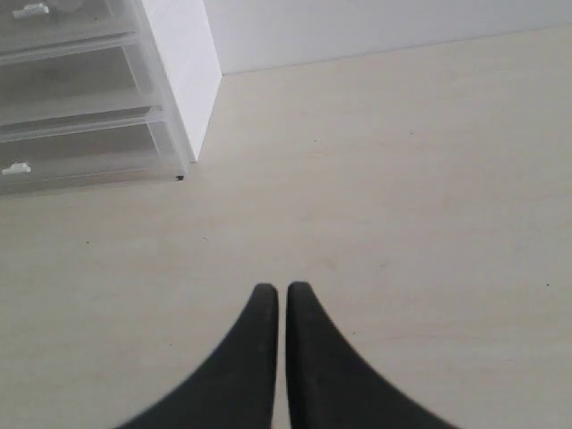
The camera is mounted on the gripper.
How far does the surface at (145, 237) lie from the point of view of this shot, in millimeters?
Roughly 418 millimeters.
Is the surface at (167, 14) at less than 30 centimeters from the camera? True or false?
False
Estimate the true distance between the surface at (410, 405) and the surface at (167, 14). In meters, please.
My estimate is 0.475 meters.
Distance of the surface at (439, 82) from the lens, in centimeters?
The depth is 57.7 centimeters.
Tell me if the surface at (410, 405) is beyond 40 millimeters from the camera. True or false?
True
